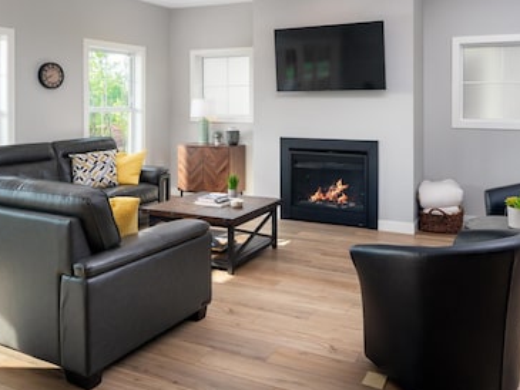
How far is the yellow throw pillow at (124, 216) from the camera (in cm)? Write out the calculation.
Edge pixels: (124, 196), (123, 237)
Real size ≈ 22.6 cm
Apparent size = sqrt((124 - 123)^2 + (237 - 196)^2) = 41 px
Focal length ≈ 500 px
Distance from the camera = focal length * real size / apparent size = 500 * 22.6 / 41 = 275.6 cm
